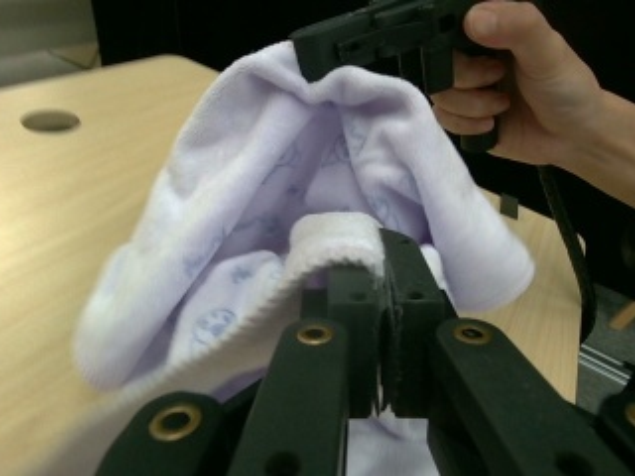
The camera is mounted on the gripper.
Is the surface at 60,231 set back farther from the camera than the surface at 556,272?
no
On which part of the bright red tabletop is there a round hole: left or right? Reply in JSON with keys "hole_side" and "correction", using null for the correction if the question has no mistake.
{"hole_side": "left", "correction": "The tabletop is light wood-coloured, not bright red."}
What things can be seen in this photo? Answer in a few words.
Patterned cloth, wooden table, two black grippers, a hand
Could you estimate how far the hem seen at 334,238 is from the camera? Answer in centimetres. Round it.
10 cm
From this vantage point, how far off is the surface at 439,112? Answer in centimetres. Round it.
27 cm
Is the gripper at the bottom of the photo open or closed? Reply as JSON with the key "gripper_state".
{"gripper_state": "closed"}
